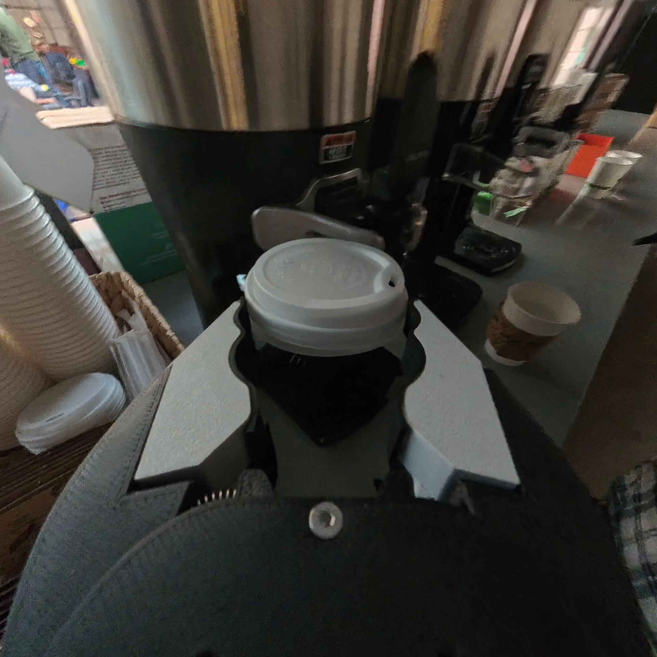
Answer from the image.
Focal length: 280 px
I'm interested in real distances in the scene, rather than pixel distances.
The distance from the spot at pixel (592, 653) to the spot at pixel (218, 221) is 0.26 metres.
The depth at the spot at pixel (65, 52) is 3.59 metres.
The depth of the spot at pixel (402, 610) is 0.04 metres.
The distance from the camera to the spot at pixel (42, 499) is 0.24 metres.
